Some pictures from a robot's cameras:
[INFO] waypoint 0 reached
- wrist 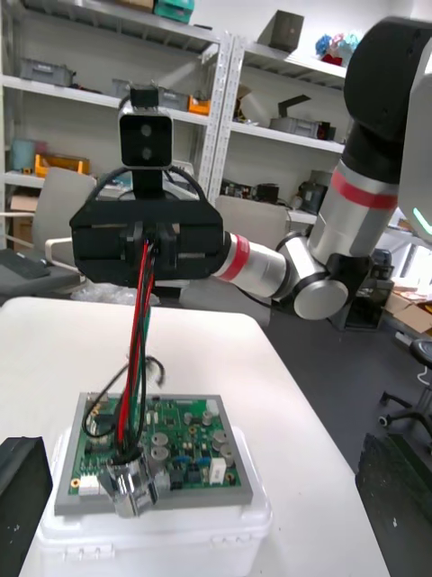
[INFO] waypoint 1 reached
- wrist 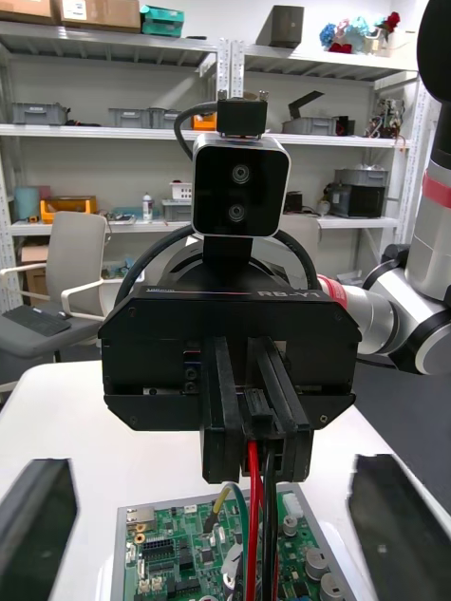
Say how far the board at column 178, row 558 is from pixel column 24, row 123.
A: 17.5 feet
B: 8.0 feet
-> B
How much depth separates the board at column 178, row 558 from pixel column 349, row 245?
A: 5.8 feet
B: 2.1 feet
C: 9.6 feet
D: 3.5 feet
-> C
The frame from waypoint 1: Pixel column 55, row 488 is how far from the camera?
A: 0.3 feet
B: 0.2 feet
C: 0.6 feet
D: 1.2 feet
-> A
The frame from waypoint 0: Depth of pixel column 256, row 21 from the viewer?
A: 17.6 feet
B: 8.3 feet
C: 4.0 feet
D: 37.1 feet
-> B
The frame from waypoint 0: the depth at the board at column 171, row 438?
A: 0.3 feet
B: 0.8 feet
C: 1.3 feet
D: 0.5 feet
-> C
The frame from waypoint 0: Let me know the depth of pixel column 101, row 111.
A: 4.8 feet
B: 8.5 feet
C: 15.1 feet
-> B
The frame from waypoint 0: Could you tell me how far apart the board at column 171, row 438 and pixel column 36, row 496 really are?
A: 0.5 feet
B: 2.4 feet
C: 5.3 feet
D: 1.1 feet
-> D
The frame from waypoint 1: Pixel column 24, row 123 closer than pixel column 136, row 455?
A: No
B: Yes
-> A
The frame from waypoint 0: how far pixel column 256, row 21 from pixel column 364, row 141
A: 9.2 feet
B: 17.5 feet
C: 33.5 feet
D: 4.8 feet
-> A
